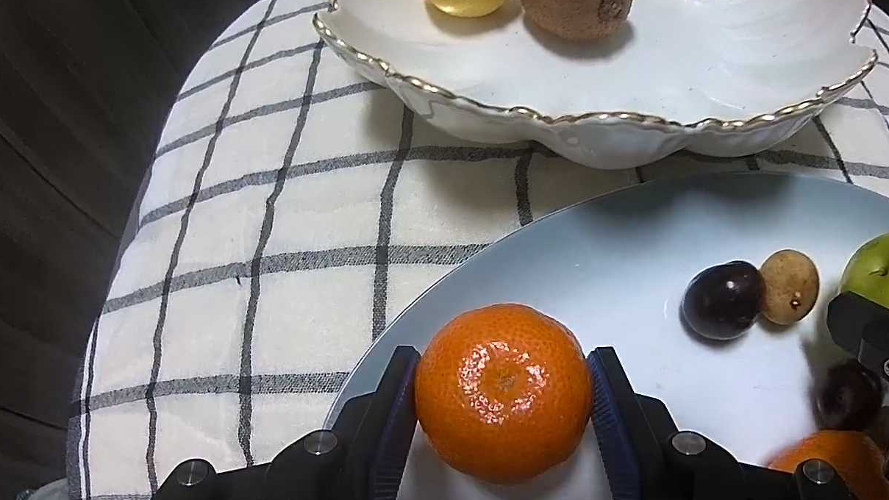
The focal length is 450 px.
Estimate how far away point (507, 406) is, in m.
0.095
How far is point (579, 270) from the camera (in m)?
0.160
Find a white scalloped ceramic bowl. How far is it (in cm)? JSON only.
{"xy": [735, 44], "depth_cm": 21.9}
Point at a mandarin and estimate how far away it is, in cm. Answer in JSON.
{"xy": [502, 379], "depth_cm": 9.9}
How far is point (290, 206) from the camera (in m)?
0.198
